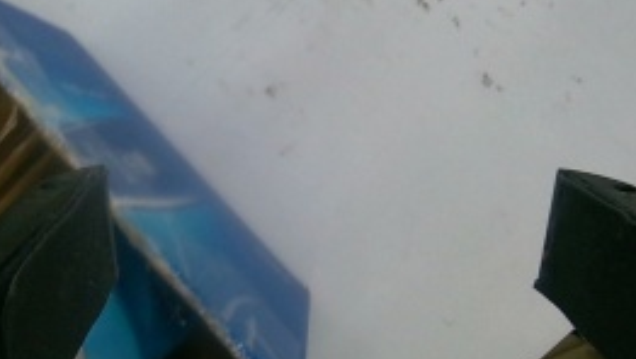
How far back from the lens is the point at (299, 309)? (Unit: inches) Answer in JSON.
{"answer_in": 12.0}
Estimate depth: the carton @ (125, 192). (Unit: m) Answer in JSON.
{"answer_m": 0.205}
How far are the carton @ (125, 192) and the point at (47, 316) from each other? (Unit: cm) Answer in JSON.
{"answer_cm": 13.8}
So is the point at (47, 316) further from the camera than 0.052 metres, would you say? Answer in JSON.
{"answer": true}
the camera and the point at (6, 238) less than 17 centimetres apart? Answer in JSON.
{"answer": true}
